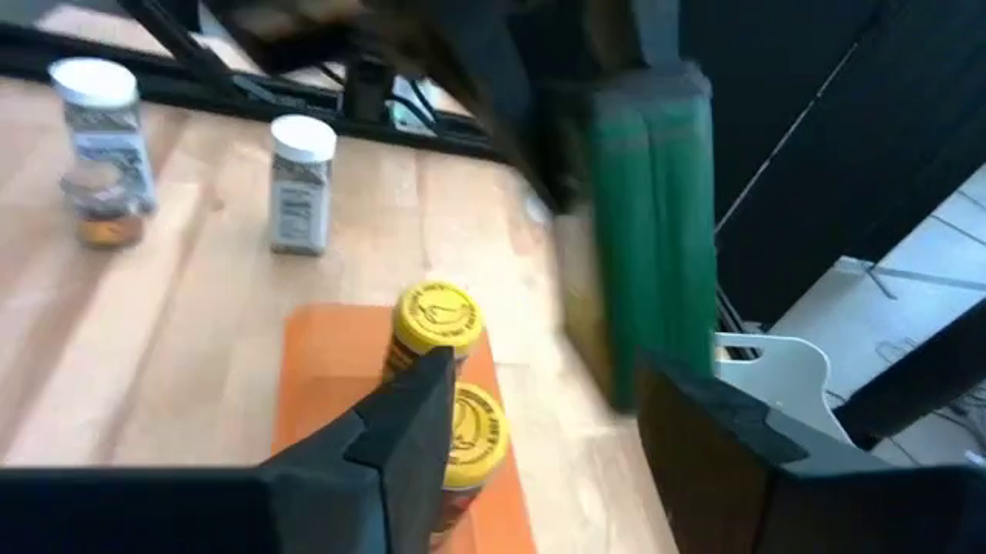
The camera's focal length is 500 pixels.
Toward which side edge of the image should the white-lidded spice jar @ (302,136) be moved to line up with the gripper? right
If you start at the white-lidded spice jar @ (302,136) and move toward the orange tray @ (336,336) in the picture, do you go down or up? down
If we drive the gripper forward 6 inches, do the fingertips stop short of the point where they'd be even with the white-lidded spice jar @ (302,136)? yes
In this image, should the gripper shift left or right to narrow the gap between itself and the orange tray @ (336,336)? left
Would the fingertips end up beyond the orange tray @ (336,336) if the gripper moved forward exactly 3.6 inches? no
